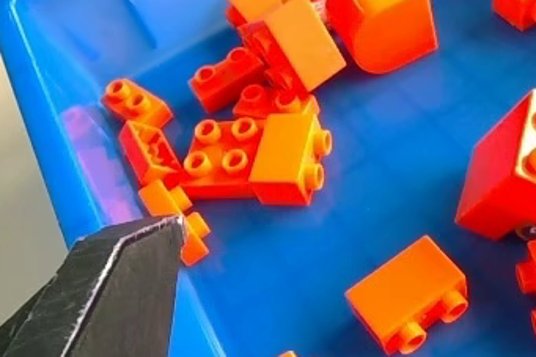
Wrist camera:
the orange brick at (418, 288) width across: 2.1 centimeters
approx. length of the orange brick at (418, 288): 3.0 centimeters
